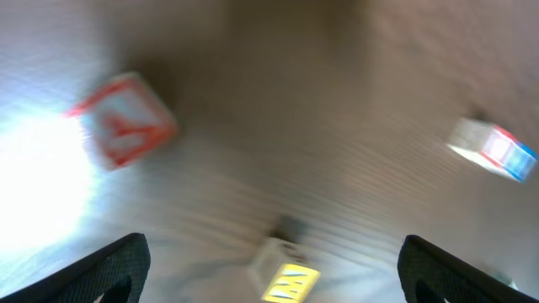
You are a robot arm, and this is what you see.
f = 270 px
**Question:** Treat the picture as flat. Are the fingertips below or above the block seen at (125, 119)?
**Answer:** Below

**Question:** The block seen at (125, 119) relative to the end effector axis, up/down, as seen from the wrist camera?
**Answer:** Up 3.5 centimeters

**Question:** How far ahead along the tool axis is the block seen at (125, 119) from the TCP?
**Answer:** Approximately 3.6 centimeters

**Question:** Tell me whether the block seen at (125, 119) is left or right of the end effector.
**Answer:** Left

